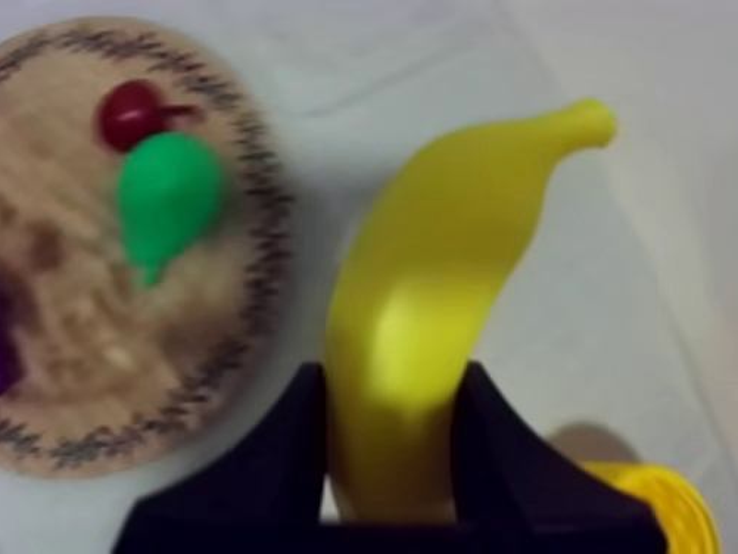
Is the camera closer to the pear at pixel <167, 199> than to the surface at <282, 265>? yes
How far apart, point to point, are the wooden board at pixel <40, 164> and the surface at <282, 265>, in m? 0.181
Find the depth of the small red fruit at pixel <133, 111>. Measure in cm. 31.1
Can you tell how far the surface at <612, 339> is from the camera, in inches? 16.8
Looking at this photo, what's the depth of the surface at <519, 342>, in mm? 406
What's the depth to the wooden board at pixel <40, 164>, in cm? 33.2
